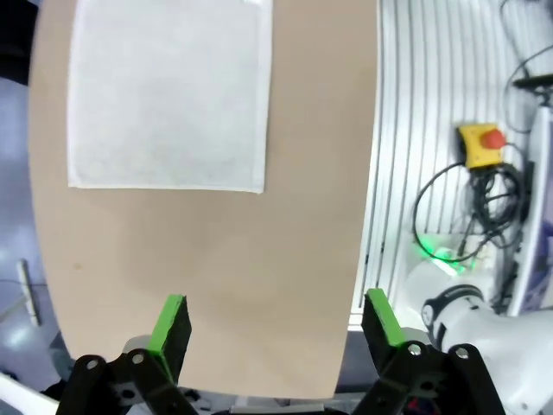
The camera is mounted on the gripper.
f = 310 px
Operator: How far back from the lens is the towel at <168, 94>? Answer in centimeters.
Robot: Roughly 41.7 centimeters from the viewpoint.
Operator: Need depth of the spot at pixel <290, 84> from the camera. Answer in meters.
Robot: About 0.407 meters.
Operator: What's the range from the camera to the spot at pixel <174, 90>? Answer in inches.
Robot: 16.4 inches or so.
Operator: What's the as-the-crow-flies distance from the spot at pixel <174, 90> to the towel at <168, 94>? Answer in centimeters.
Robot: 1.0 centimeters or so.
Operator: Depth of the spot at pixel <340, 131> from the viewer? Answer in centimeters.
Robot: I'd estimate 42.0 centimeters.
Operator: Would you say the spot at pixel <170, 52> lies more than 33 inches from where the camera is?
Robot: nope
